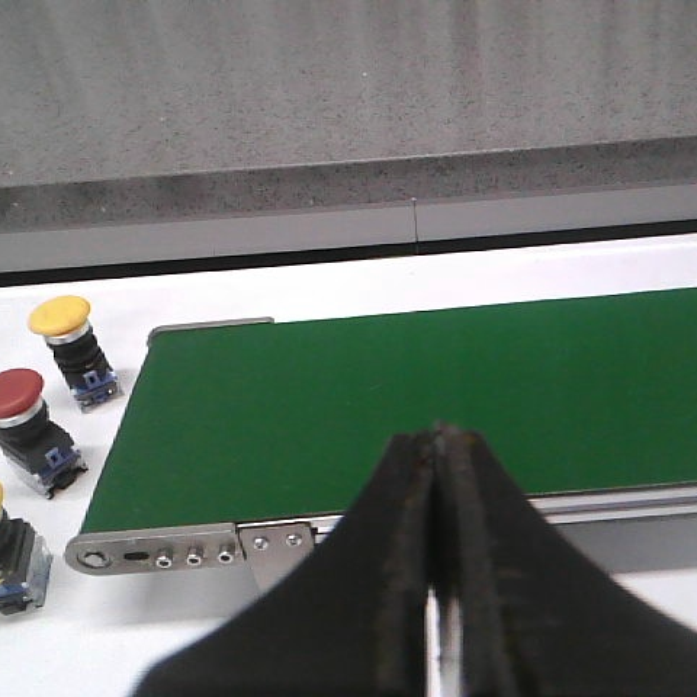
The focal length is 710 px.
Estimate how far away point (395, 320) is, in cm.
44.8
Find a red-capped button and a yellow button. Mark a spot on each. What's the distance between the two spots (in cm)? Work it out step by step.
Red-capped button: at (10, 392), depth ≈ 40.5 cm
Yellow button: at (55, 318), depth ≈ 46.1 cm
Difference across the image ≈ 4.2 cm
Depth difference = 46.1 - 40.5 = 5.6 cm
Distance = √(difference across the image² + depth difference²) = √(4.2² + 5.6²) = 7.0 cm
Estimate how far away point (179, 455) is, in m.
0.371
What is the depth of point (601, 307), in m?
0.445
